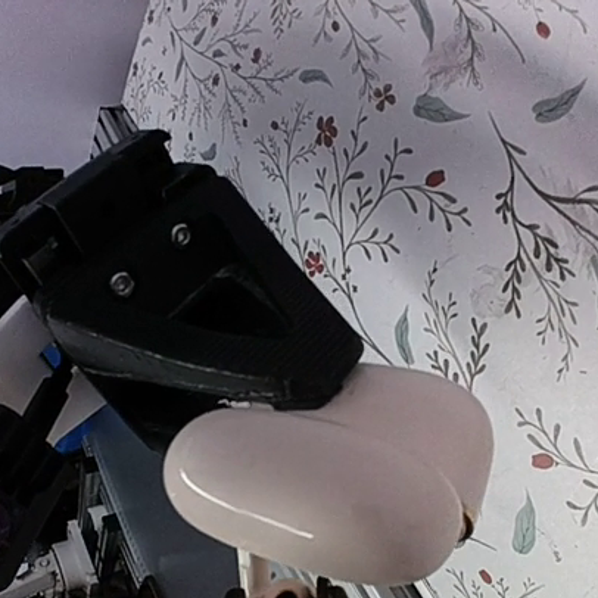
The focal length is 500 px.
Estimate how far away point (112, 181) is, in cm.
13.3
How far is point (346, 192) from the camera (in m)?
0.26
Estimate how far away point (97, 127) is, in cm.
59.8
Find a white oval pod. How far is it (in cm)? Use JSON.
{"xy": [315, 497], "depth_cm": 7.0}
